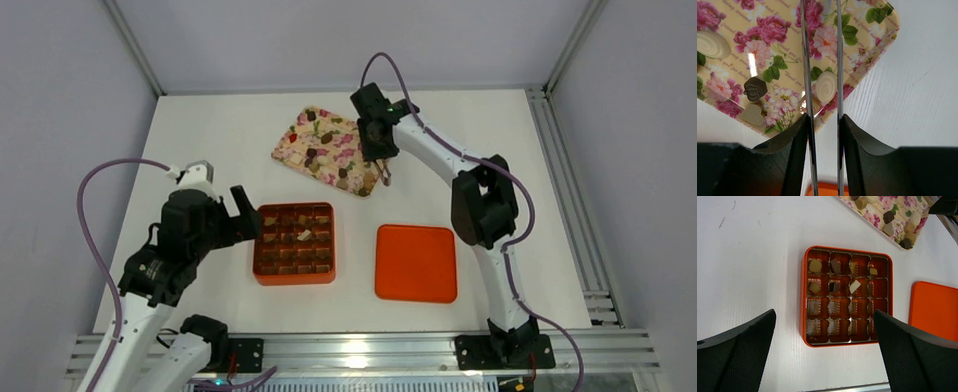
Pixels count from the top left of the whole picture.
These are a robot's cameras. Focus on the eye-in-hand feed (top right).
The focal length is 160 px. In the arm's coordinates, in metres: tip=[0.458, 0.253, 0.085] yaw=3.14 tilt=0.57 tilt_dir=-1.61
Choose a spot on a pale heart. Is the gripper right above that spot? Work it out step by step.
Pale heart: pixel (751, 114)
Where the gripper would land: (825, 99)
Gap right in the picture ≈ -0.091 m
Gap up in the picture ≈ -0.018 m
Picture right, in the arm's axes = (cos(yaw), sin(yaw)) = (cos(3.14), sin(3.14)) = (-1.000, 0.002)
Picture up, in the arm's axes = (-sin(yaw), cos(yaw)) = (-0.002, -1.000)
Move = gap right * picture right + gap up * picture up = -0.091 * (-1.000, 0.002) + (-0.018) * (-0.002, -1.000) = (0.091, 0.018) m
New position = tip + move = (0.458, 0.253) + (0.091, 0.018) = (0.549, 0.271) m
Distance to move = sqrt(0.091^2 + 0.018^2) = 0.093 m
Lined up (within 0.02 m)? 0.093 >= 0.02, so no
